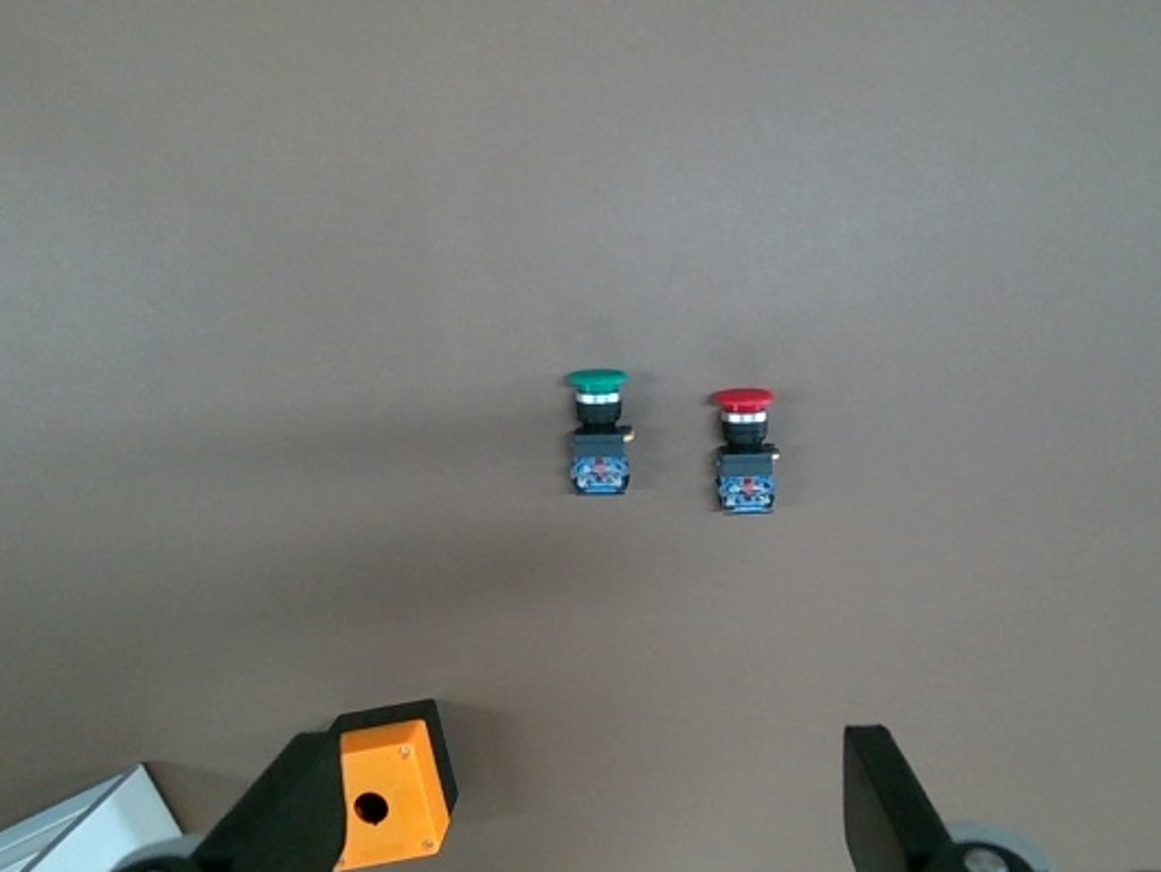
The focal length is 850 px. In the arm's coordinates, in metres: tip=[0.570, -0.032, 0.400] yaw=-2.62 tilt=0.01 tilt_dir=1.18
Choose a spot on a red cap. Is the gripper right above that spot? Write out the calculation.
Red cap: pixel (745, 398)
Spot straight below the gripper: (635, 447)
Error right in the image ≈ 0.070 m
Error up in the image ≈ 0.034 m
Image right, in the arm's axes = (cos(yaw), sin(yaw)) = (cos(-2.62), sin(-2.62)) = (-0.867, -0.498)
Image up, in the arm's axes = (-sin(yaw), cos(yaw)) = (0.498, -0.867)
Move = error right × image right + error up × image up = 0.070 × (-0.867, -0.498) + 0.034 × (0.498, -0.867) = (-0.044, -0.064) m
New position = tip + move = (0.570, -0.032) + (-0.044, -0.064) = (0.526, -0.096) m
Length of the move = √((-0.044)² + (-0.064)²) = 0.078 m
Lined up (within 0.02 m)? 0.078 ≥ 0.02, so no
